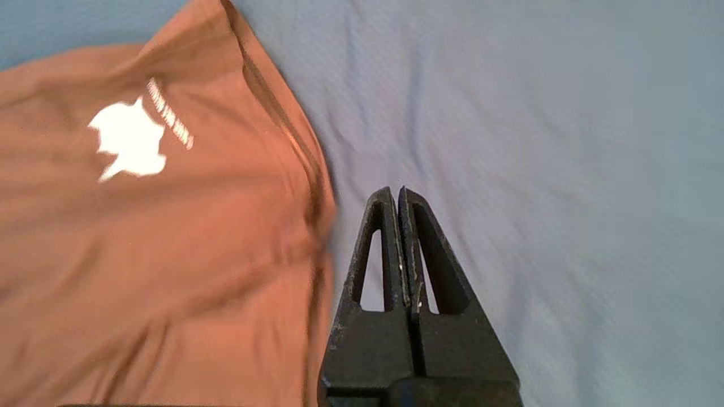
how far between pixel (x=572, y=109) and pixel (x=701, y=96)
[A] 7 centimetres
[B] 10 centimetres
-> [B] 10 centimetres
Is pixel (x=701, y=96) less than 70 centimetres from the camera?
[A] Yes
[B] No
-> [A] Yes
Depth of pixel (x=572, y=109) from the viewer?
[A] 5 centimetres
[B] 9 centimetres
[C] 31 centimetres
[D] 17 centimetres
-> [C] 31 centimetres
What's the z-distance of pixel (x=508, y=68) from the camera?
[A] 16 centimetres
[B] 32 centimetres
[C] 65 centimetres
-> [B] 32 centimetres
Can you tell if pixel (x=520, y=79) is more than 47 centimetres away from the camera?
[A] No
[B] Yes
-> [A] No
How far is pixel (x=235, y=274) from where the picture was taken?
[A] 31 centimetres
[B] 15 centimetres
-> [A] 31 centimetres
